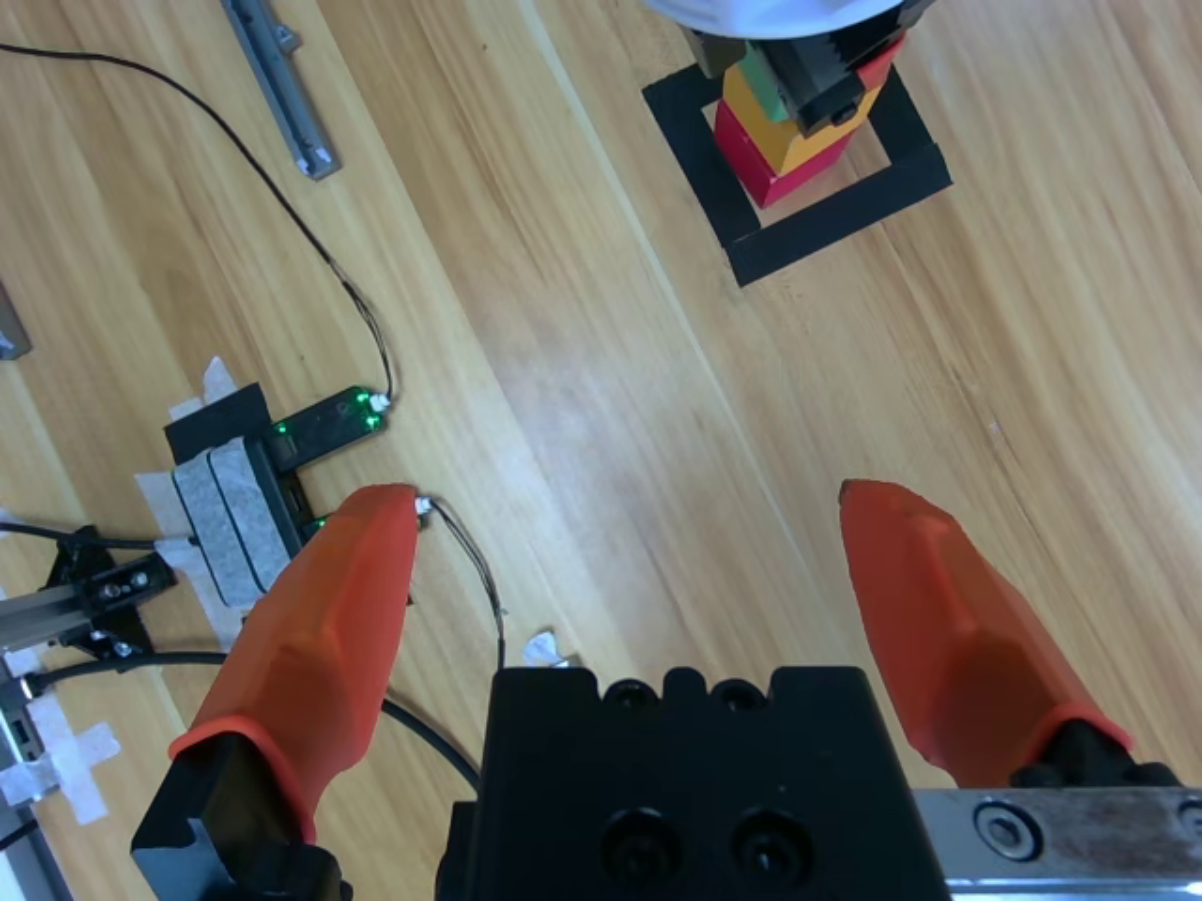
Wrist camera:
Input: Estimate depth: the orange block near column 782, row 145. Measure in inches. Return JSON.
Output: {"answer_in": 10.4}
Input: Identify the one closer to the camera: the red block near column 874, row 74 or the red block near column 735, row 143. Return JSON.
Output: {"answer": "red block near column 874, row 74"}
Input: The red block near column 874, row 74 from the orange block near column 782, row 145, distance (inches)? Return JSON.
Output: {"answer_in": 2.9}
